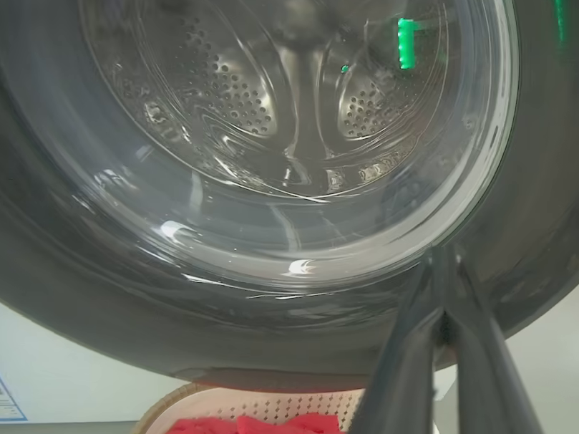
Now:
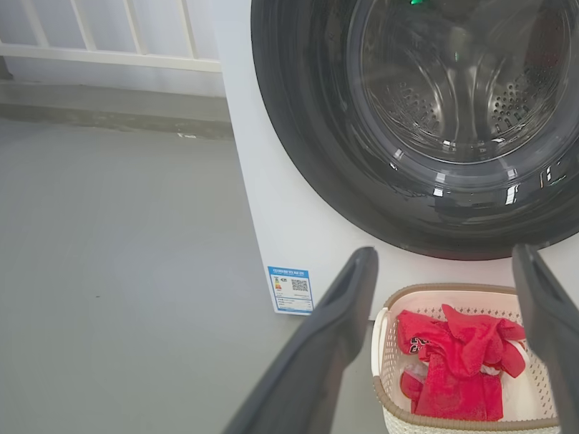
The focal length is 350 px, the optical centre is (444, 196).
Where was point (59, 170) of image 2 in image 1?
out of view
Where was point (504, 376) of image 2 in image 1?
out of view
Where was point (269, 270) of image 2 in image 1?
out of view
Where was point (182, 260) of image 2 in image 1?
out of view
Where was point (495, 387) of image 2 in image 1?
out of view
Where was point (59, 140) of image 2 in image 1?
out of view
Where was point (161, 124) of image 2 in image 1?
out of view
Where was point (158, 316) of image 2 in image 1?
out of view
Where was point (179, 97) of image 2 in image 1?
out of view
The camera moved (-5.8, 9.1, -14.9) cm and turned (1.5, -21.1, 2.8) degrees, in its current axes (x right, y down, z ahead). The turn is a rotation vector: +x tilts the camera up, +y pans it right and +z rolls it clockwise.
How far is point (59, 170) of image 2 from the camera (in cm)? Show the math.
Match in image 1: out of view, so can't triangulate
Depth by eye ≈ 98.4 cm
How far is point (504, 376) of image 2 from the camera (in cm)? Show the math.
Match in image 1: out of view, so can't triangulate
Depth by eye ≈ 52.4 cm
